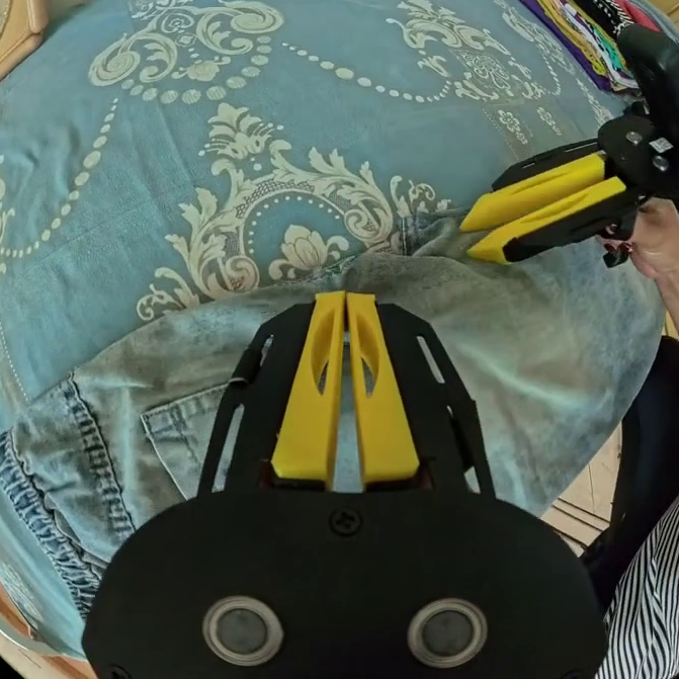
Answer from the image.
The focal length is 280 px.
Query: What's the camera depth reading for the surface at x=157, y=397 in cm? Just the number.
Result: 17.6
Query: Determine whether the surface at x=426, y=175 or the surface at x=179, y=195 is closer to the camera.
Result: surface at x=179, y=195
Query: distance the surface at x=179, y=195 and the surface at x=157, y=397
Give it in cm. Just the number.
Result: 16.1
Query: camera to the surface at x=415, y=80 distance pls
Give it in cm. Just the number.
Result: 24.3
